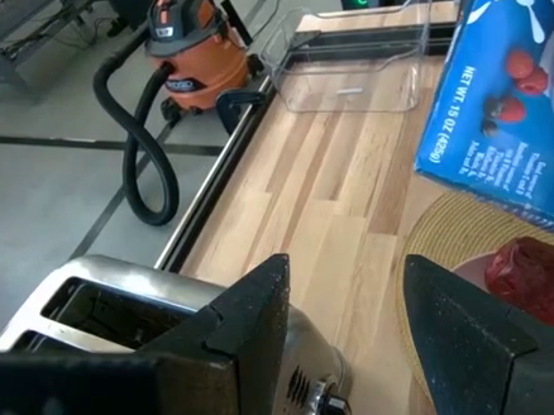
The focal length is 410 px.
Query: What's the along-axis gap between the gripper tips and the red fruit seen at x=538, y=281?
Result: 0.209 metres
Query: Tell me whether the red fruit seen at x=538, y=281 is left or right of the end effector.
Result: right
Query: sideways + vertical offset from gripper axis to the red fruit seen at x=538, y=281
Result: right: 0.180 metres, then down: 0.128 metres
